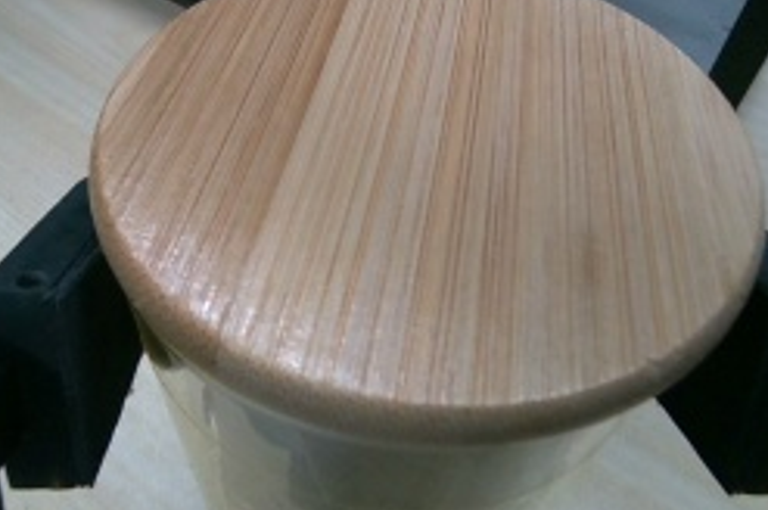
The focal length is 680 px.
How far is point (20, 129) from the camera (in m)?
0.299
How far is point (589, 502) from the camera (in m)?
0.183
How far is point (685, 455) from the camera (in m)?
0.192
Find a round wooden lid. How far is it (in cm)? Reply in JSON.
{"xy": [424, 181], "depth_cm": 6.9}
